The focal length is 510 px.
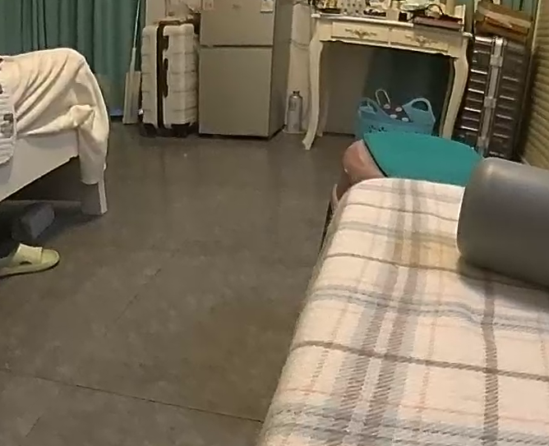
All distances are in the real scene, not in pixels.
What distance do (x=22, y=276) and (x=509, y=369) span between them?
54.99 inches

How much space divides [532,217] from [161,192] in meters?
1.788

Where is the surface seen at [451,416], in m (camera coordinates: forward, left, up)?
(0.175, -0.068, -0.072)

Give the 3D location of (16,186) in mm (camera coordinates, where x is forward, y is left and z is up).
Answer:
(1244, 687, 133)

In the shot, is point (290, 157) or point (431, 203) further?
point (290, 157)

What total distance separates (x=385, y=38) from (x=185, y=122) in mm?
1148

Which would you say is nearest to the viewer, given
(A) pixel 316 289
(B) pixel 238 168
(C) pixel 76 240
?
(A) pixel 316 289

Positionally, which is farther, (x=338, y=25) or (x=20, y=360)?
(x=338, y=25)

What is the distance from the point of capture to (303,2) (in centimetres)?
269.1

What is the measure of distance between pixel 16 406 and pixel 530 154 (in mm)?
2359

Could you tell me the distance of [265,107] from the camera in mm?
2646

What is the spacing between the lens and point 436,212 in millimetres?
378

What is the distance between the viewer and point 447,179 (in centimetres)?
62.3

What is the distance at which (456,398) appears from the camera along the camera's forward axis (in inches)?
7.25

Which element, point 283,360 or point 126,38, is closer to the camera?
point 283,360

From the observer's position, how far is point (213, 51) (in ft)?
8.411

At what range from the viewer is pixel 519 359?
8.25 inches

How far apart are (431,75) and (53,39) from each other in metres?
2.473

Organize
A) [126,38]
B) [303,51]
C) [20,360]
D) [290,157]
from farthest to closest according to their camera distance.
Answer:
[126,38], [303,51], [290,157], [20,360]

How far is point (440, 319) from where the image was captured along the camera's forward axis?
239mm

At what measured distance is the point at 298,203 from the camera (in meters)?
1.836

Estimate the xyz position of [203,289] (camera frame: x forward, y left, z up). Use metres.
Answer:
(1.262, 0.179, -0.164)

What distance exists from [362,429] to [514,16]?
255.1cm
